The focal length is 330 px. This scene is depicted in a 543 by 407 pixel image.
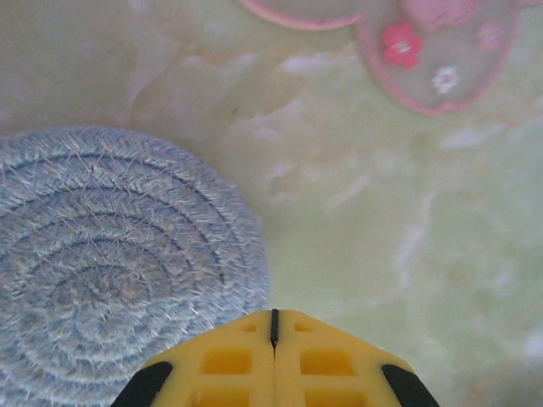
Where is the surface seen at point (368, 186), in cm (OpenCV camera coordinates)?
(3.5, -0.6, 12.2)

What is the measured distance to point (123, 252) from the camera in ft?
0.319

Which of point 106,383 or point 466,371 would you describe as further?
point 466,371

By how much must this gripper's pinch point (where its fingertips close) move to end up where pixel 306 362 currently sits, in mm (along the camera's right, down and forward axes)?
(6, 4, -25)

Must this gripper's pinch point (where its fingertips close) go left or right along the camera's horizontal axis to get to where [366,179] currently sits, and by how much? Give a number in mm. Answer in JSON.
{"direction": "right", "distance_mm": 33}

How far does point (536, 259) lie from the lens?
15.4 centimetres

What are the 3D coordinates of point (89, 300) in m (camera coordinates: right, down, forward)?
(-0.053, 0.028, 0.096)

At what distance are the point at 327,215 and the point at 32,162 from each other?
90mm

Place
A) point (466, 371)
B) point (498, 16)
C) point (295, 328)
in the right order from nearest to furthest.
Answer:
point (295, 328), point (498, 16), point (466, 371)

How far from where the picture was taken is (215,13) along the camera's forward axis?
0.319 ft

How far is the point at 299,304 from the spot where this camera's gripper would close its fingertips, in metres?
0.030

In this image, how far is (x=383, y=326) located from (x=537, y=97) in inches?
4.48

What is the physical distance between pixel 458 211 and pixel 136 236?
0.123m

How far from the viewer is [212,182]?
4.01 inches

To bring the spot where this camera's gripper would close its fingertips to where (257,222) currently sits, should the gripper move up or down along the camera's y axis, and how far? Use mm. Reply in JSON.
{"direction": "up", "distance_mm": 23}

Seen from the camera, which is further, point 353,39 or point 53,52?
point 353,39

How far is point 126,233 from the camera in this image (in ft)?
0.317

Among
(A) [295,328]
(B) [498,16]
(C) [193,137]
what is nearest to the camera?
(A) [295,328]

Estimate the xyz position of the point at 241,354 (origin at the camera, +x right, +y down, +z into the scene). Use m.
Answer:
(-0.006, 0.032, 0.070)

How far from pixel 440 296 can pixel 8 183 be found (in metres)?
0.157

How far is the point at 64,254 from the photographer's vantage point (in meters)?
0.092

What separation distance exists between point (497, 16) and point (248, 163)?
0.359 feet

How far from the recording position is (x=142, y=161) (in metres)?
0.094

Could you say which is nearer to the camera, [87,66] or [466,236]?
[87,66]

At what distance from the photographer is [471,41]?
12.2cm

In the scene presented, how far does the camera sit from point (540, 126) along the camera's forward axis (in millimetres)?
140

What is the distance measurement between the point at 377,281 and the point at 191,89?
97 mm
